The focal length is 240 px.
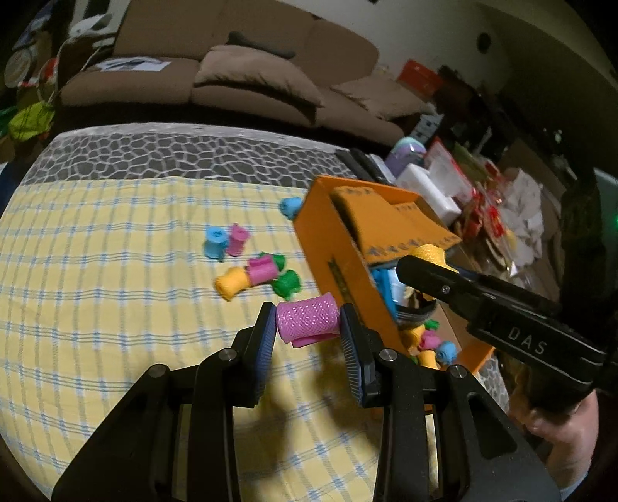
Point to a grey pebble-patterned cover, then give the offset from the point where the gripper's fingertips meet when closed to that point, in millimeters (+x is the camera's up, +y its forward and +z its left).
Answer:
[174,155], offset (207, 208, 226)

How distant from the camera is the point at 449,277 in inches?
3.85

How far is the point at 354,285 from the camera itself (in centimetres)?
23.6

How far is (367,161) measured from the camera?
23.02 inches

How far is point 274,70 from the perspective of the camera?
688mm

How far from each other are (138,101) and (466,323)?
3.654 feet

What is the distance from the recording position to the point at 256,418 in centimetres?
17.6

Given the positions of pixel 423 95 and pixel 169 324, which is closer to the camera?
pixel 169 324

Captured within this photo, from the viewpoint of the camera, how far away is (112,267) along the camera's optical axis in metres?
0.193

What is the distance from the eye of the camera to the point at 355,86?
117.4cm

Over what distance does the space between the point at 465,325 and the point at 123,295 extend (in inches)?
18.92

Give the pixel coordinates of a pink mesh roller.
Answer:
[307, 319]

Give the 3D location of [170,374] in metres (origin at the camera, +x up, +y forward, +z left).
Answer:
(-0.042, 0.066, 0.048)

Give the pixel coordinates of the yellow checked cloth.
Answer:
(97, 270)

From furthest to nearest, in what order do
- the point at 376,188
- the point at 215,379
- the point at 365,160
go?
the point at 365,160
the point at 376,188
the point at 215,379

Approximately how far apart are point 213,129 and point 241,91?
1.406ft

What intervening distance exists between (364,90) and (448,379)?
150.9cm

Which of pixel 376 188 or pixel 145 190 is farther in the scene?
pixel 376 188

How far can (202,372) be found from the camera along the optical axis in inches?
2.55

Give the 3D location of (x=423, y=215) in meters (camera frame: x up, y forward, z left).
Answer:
(0.069, 0.375, -0.202)
